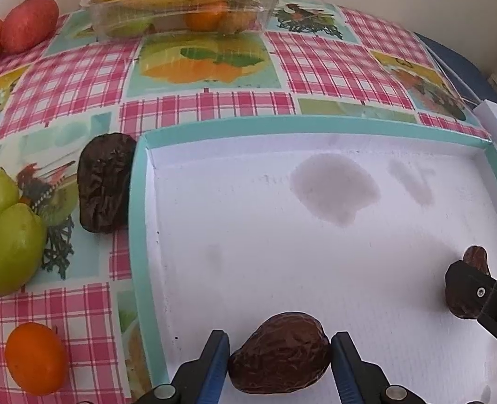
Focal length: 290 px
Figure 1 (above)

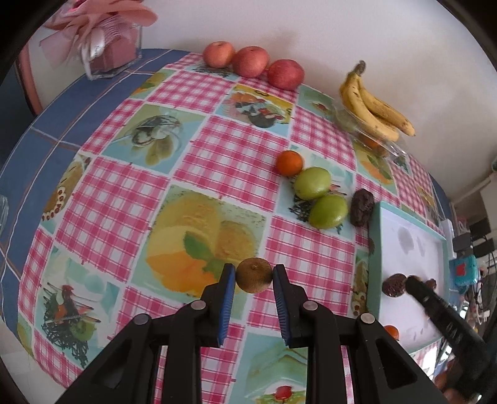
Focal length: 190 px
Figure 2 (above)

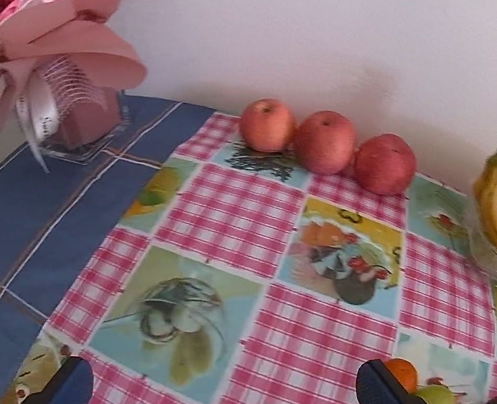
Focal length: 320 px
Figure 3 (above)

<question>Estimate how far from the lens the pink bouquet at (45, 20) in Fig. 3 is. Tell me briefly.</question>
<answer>Around 20.5 cm.</answer>
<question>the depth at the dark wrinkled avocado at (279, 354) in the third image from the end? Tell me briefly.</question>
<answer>Maybe 9.6 cm.</answer>
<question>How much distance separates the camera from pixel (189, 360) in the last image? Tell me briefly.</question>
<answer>Depth: 21.9 cm.</answer>
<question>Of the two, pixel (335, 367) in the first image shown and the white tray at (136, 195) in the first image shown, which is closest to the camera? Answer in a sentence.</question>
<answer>Pixel (335, 367) in the first image shown is in front.</answer>
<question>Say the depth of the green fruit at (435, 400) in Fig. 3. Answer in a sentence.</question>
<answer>The camera is 17.0 cm from the green fruit at (435, 400) in Fig. 3.</answer>
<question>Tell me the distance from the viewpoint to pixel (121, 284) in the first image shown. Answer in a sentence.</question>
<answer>The depth is 13.3 cm.</answer>
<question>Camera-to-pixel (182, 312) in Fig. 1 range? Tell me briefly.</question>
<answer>About 12.8 cm.</answer>
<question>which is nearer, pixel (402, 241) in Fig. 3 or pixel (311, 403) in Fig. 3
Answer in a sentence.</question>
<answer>Pixel (311, 403) in Fig. 3 is closer.</answer>
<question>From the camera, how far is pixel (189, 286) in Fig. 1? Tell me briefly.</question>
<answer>Roughly 13.4 cm from the viewpoint.</answer>
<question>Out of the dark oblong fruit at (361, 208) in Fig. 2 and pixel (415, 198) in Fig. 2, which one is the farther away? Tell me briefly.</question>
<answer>Pixel (415, 198) in Fig. 2, by depth.</answer>
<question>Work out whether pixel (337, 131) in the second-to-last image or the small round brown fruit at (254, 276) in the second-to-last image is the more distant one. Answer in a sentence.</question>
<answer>Pixel (337, 131) in the second-to-last image is further away.</answer>
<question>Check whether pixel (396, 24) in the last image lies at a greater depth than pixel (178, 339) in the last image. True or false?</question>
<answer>True.</answer>
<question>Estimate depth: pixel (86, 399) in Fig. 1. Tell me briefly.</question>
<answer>About 10.2 cm from the camera.</answer>
